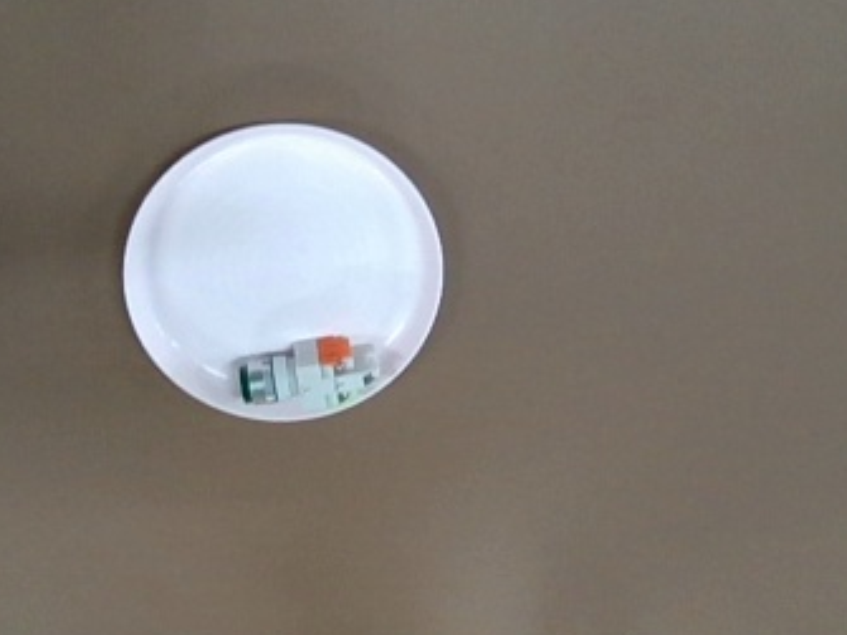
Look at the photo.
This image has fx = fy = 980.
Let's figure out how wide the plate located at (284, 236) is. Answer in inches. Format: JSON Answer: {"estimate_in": 7.3}
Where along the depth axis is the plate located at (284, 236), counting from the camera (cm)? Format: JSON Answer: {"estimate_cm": 57.4}
